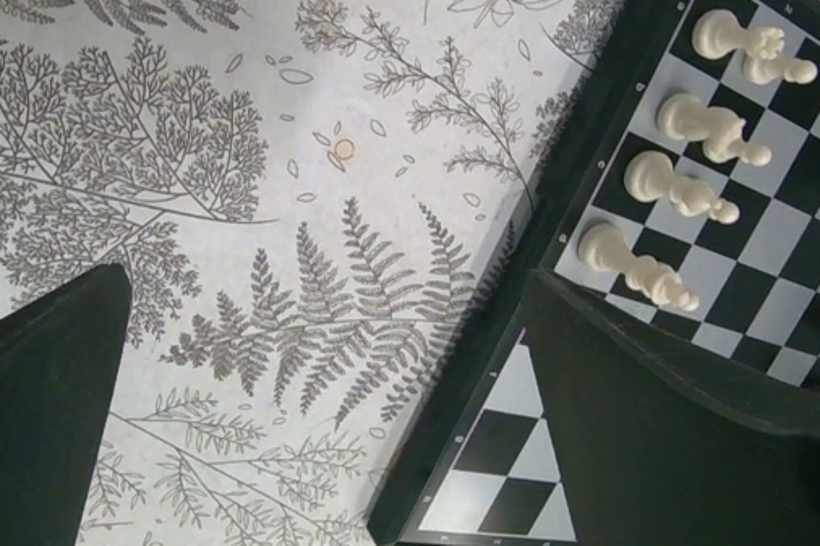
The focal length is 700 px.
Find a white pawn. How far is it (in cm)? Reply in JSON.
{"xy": [652, 180], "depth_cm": 26.4}
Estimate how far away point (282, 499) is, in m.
0.292
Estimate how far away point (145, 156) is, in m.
0.222
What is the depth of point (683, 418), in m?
0.083
